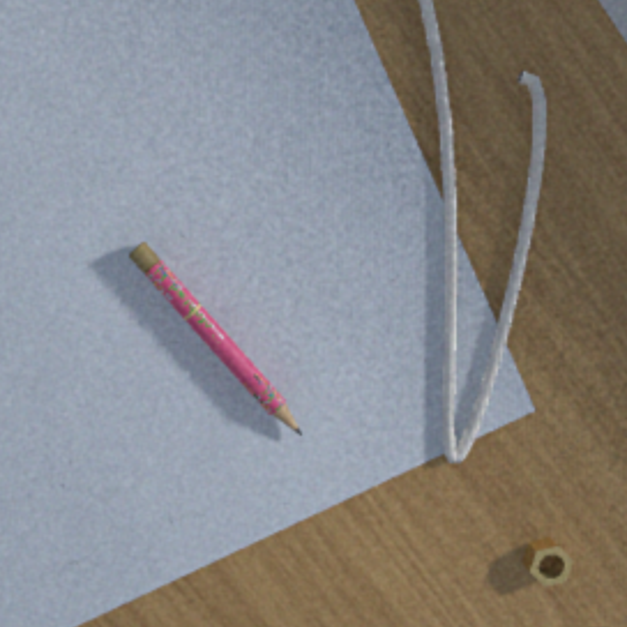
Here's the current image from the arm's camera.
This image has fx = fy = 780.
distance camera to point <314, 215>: 368 millimeters
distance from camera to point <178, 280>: 358 millimeters
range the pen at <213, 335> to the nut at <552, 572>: 209 millimeters
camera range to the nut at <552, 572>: 410 millimeters
